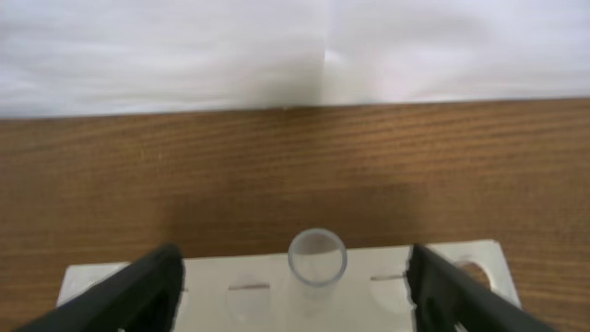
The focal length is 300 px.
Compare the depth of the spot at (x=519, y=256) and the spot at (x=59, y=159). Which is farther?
the spot at (x=59, y=159)
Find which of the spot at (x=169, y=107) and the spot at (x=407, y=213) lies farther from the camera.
the spot at (x=169, y=107)
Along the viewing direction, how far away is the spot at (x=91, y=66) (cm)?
23.2 cm
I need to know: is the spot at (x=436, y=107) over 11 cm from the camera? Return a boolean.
true
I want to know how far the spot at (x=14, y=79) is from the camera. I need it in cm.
24.6 cm
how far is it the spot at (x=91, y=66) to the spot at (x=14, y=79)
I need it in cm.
7.5 cm
